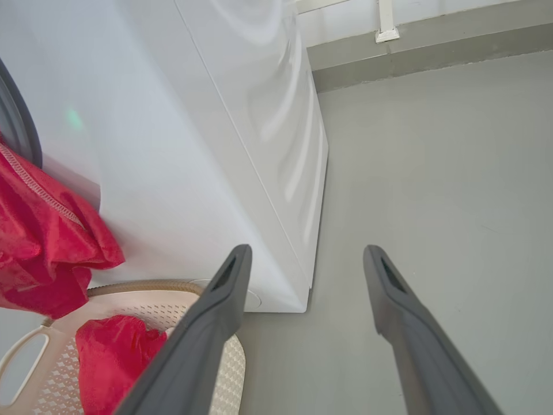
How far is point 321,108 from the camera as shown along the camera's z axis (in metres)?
0.832

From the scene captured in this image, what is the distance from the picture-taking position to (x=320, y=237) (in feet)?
1.692

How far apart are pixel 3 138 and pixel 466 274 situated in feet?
1.811

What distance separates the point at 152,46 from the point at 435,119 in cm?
65.1

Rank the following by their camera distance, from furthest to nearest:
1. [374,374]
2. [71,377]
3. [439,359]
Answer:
[71,377] → [374,374] → [439,359]

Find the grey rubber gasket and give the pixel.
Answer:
(10, 116)

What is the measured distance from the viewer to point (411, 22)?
90.0cm

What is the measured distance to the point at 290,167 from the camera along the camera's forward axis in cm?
38.5

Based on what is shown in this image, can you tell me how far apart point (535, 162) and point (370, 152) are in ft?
0.991

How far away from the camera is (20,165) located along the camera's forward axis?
26.1 centimetres

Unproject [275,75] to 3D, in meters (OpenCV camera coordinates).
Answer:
(-0.001, -0.166, 0.357)

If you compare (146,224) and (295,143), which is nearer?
(146,224)

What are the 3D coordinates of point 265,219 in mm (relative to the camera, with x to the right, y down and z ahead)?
(-11, 13, 299)

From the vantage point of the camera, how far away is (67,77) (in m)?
0.188

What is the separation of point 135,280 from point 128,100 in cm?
29.2

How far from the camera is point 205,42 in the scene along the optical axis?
0.709ft

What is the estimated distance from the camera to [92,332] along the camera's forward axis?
40.0 cm
